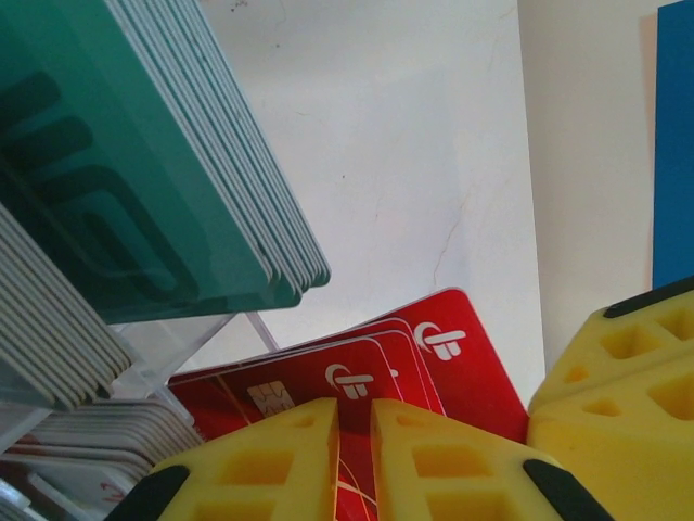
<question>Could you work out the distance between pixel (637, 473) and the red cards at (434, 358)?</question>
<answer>4.1 cm.</answer>
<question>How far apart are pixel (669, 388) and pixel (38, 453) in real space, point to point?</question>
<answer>11.8 cm.</answer>
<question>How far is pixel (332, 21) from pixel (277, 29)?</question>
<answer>4.4 cm.</answer>
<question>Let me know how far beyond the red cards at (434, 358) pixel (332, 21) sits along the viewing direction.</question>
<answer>14.9 cm.</answer>
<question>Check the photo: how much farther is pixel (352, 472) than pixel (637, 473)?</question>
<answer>2.5 cm.</answer>
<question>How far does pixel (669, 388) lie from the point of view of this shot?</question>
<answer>8.5 cm.</answer>
